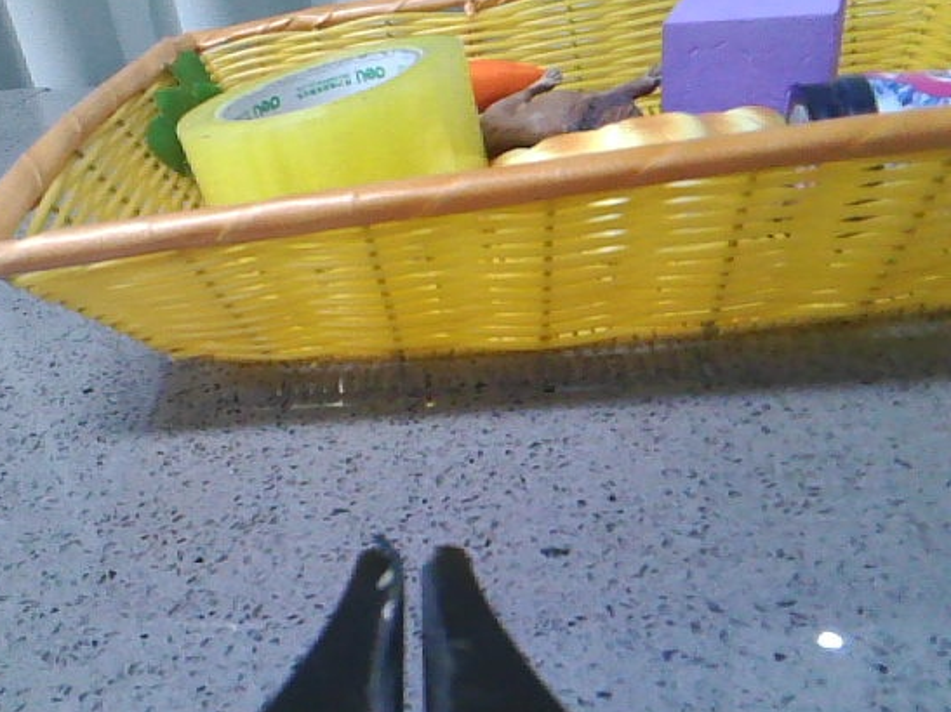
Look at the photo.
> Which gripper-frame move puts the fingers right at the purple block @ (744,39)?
13.2 centimetres to the right, 7.7 centimetres up and 24.7 centimetres forward
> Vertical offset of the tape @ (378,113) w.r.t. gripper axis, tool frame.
5.4 centimetres up
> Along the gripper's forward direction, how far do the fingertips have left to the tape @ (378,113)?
20.0 centimetres
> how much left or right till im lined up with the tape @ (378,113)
0.6 centimetres to the left
